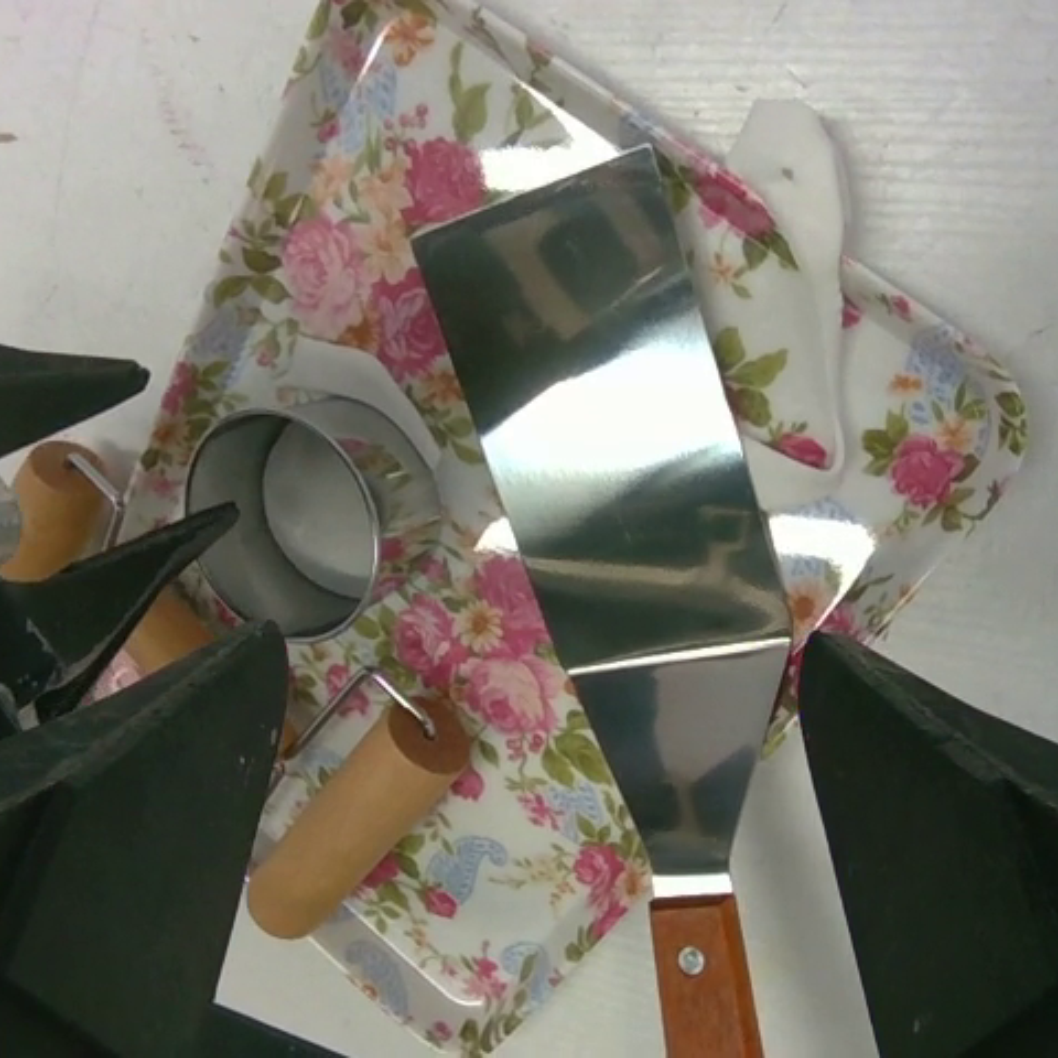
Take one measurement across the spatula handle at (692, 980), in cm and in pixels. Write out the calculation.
True span ~ 2.3 cm
Opposite edges: (659, 985), (749, 972)
Span in pixels = sqrt((749 - 659)**2 + (985 - 972)**2) = 91 px
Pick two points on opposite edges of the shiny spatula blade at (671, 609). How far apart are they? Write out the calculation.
True span ~ 7.0 cm
Opposite edges: (557, 646), (780, 574)
Span in pixels = sqrt((780 - 557)**2 + (646 - 574)**2) = 234 px
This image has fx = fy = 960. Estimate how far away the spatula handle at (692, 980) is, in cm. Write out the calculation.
Depth = focal length * true span / span in pixels = 960 * 2.3 / 91 = 24.3 cm
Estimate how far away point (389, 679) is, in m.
0.31
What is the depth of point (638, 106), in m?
0.24
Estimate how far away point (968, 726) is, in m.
0.10
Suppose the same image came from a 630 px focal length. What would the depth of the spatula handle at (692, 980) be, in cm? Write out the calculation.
Depth = focal length * true span / span in pixels = 630 * 2.3 / 91 = 15.9 cm
